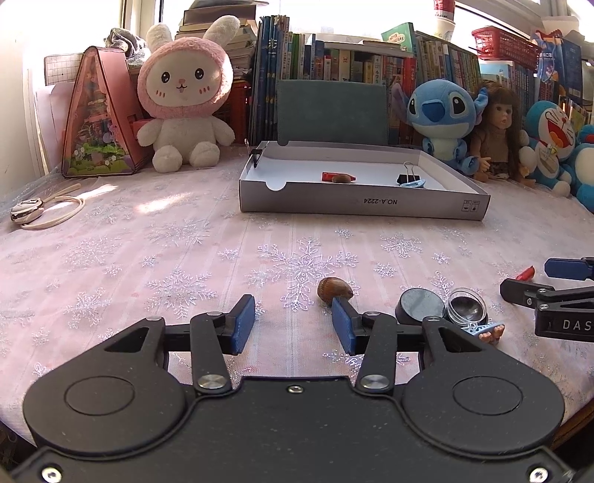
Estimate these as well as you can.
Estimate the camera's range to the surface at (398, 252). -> 23.5 centimeters
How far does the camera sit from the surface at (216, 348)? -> 7.6 centimeters
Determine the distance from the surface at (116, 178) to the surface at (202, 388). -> 45.7 centimeters
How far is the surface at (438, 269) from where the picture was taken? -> 21.3 centimeters
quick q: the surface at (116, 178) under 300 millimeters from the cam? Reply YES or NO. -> NO
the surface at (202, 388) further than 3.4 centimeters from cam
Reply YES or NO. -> YES
